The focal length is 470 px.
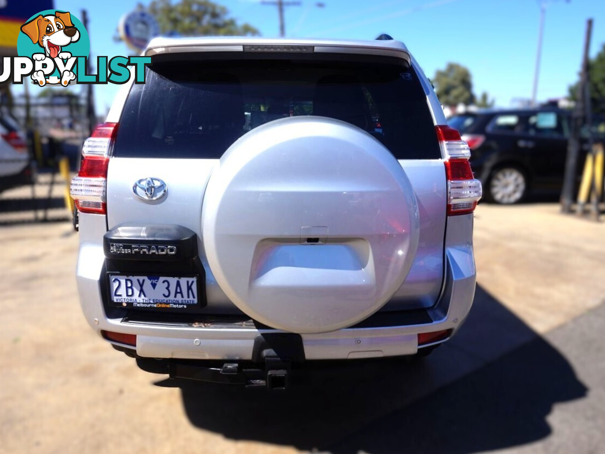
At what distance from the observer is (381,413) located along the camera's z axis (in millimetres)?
2790

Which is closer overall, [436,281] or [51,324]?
[436,281]

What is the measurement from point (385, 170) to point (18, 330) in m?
3.41

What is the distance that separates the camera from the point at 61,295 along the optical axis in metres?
4.54

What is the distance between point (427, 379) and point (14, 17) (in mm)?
15832

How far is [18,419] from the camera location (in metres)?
2.67

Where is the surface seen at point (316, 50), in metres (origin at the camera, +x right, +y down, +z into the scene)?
(0.06, -0.80, 2.13)

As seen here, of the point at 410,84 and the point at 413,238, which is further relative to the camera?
the point at 410,84

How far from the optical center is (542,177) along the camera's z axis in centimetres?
879

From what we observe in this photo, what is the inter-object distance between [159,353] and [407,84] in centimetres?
172

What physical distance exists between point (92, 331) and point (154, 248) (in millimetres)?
2305

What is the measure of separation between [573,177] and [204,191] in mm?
7874

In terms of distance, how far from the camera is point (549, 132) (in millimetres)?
8841

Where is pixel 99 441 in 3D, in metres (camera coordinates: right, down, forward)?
(-1.09, 1.15, 2.49)

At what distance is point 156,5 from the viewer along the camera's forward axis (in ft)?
83.6

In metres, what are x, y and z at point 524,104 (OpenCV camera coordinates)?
(15.65, -8.62, 33.28)

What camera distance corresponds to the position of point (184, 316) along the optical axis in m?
2.09

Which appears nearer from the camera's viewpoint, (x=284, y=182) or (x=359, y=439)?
(x=284, y=182)

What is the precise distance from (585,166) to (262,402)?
25.0 feet

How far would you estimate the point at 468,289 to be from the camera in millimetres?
2204

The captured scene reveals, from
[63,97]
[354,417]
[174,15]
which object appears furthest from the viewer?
[174,15]

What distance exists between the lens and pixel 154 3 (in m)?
25.6

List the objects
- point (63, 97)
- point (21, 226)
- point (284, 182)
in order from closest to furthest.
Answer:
point (284, 182) → point (21, 226) → point (63, 97)
